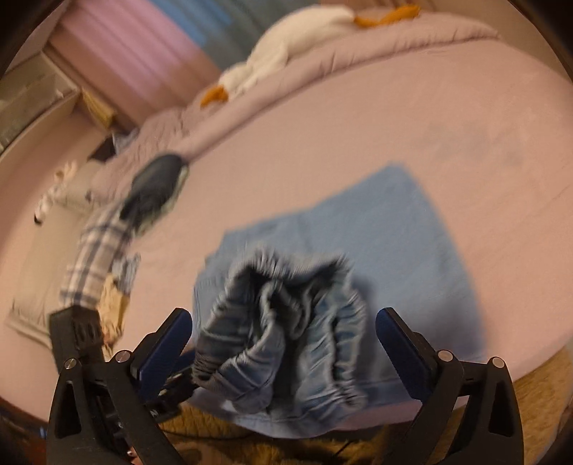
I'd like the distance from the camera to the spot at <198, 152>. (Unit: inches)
25.4 in

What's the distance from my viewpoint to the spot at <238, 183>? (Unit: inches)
15.0 in

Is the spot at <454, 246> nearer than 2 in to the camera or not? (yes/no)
no

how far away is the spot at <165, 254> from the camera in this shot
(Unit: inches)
16.4 in

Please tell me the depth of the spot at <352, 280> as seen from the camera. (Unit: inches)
6.7 in

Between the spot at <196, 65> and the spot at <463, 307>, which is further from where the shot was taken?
the spot at <196, 65>

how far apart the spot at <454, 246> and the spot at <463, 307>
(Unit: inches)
1.9 in

